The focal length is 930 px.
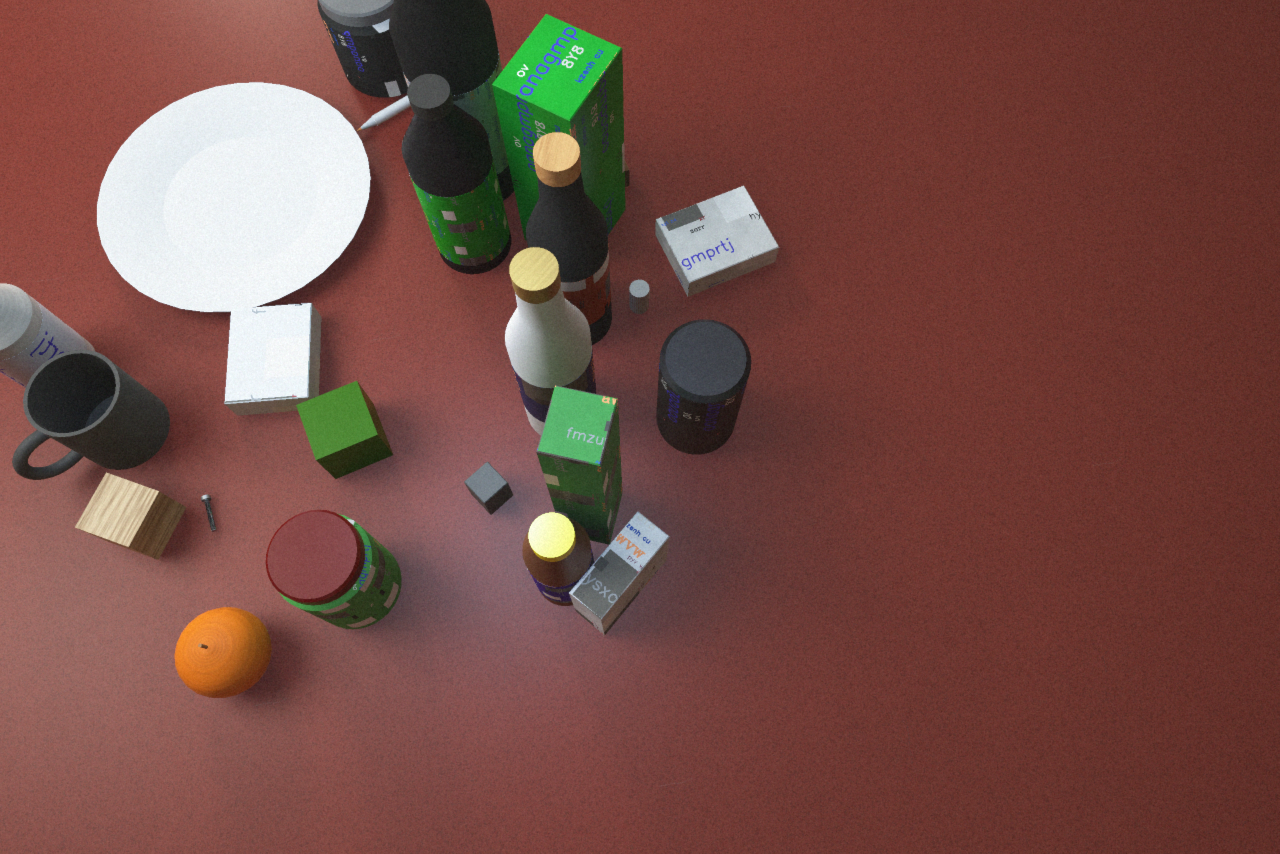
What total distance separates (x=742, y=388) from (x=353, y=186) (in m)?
0.42

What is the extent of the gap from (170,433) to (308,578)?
249 millimetres

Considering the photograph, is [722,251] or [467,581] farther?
[722,251]

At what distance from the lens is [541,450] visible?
0.55m

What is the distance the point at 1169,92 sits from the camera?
895 mm

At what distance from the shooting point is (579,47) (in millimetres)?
655

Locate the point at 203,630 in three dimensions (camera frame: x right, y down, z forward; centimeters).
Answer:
(-30.9, 14.4, 65.6)

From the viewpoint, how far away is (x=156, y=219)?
834 mm

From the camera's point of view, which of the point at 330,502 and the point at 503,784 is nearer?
the point at 503,784

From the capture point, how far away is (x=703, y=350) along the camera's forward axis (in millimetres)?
663

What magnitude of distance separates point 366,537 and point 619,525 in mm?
200

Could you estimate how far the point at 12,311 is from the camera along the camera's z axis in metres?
0.69

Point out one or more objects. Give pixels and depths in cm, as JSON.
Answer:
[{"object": "bottle", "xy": [572, 230], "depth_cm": 64.4}, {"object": "block", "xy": [344, 430], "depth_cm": 71.7}]

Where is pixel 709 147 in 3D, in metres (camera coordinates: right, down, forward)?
(0.065, -0.263, 0.870)

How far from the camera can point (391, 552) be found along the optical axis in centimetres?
73.5

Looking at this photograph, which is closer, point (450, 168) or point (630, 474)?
point (450, 168)

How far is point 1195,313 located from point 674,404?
48.8 centimetres

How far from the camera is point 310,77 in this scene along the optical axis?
2.942 ft
